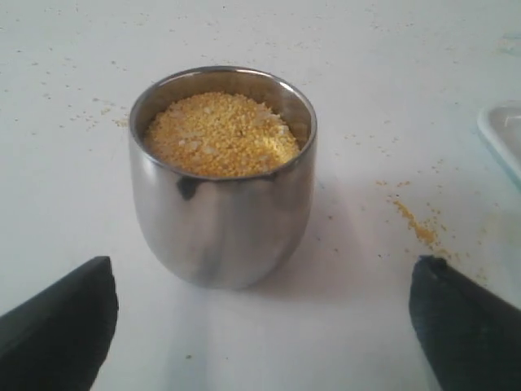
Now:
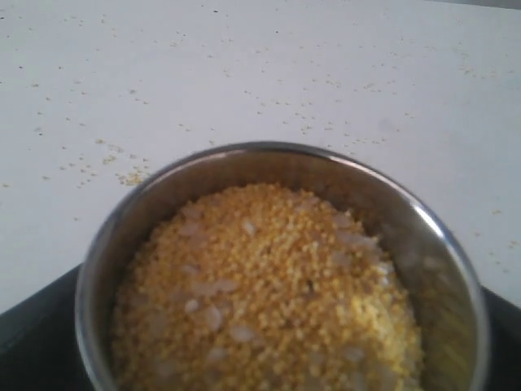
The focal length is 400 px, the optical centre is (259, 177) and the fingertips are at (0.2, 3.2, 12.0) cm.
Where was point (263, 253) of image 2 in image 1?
[216, 120]
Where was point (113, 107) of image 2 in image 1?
[100, 75]
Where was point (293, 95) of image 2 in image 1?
[240, 55]
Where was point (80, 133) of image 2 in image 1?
[79, 95]
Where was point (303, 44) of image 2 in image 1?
[245, 15]
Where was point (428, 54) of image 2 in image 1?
[346, 16]
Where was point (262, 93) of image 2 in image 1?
[215, 56]
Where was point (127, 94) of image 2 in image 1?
[109, 64]
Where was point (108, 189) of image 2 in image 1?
[109, 130]
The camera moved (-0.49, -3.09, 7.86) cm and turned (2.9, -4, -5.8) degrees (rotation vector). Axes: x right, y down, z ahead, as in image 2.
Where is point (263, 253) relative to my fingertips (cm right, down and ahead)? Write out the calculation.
In image 1: (216, 120)
Lens distortion: small
Without the rotation = (216, 120) rotated by (-2.9, 4, 5.8) degrees = (249, 138)
Disparity in y = 138 - 253 = -115 px
Pixels from centre = 138 - 177 = -39 px
Depth = (focal length * move down - pixels from centre * move ahead) / disparity = (400 * (-3.09) - (-39) * 7.86) / (-115) = (-1236 - (-306.54)) / (-115) = -929.46 / (-115) = 8.1 cm
Right of the camera = (x - centre x) * depth / focal length = (263 - 259) * 8.1 / 400 = 0.1 cm
Down from the camera = (y - centre y) * depth / focal length = (253 - 177) * 8.1 / 400 = 1.5 cm
From the fingertips = (right, down, depth) - fingertips = (0.1, 1.5, 8.1) - (0.2, 3.2, 12.0) = (-0.1, -1.7, -3.9) cm
Between the fingers? no
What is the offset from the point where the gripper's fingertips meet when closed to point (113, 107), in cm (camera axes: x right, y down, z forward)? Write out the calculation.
In image 1: (100, 75)
Lens distortion: small
Without the rotation = (100, 75) rotated by (-2.9, 4, 5.8) degrees = (143, 85)
Disparity in x = 143 - 113 = 30 px
Pixels from centre = 143 - 259 = -116 px
Depth = (focal length * move right - pixels from centre * move ahead) / disparity = (400 * (-0.49) - (-116) * 7.86) / 30 = (-196 - (-911.76)) / 30 = 715.76 / 30 = 23.9 cm
Right of the camera = (x - centre x) * depth / focal length = (113 - 259) * 23.9 / 400 = -8.7 cm
Down from the camera = (y - centre y) * depth / focal length = (107 - 177) * 23.9 / 400 = -4.2 cm
From the fingertips = (right, down, depth) - fingertips = (-8.7, -4.2, 23.9) - (0.2, 3.2, 12.0) = (-8.9, -7.4, 11.9) cm
Between the fingers? no
